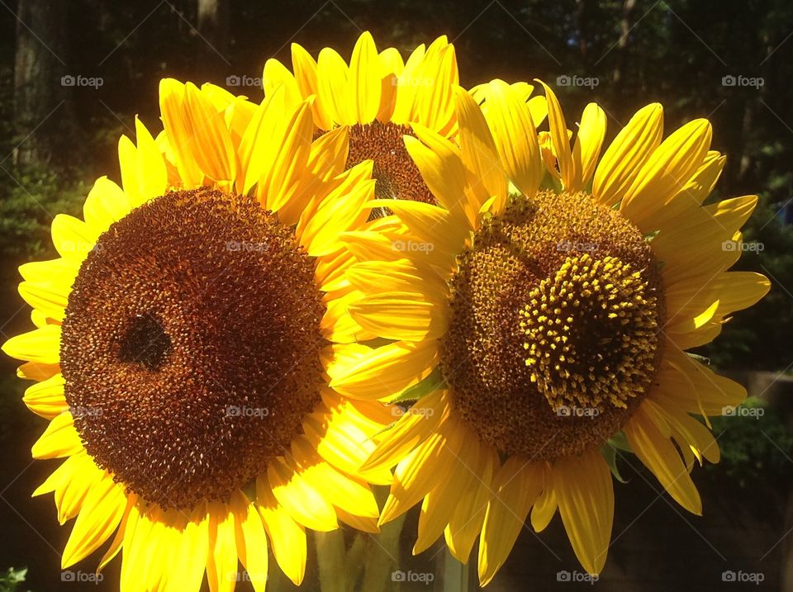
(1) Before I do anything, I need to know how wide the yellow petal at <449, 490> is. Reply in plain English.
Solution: 17 millimeters wide.
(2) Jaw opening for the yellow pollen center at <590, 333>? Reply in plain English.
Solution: 65 millimeters
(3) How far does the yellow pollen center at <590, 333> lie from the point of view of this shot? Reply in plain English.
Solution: 482 millimeters.
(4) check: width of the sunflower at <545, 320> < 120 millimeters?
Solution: No
